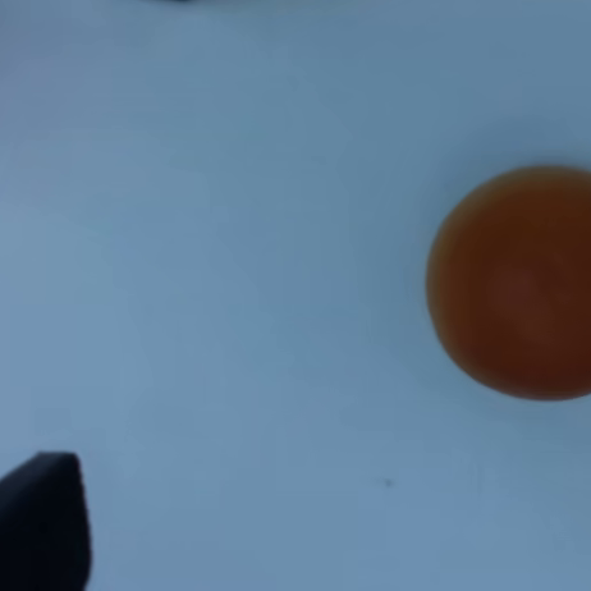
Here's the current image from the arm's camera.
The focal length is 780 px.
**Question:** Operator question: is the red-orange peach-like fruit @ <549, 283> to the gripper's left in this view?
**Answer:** no

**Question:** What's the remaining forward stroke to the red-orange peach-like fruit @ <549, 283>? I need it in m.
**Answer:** 0.096

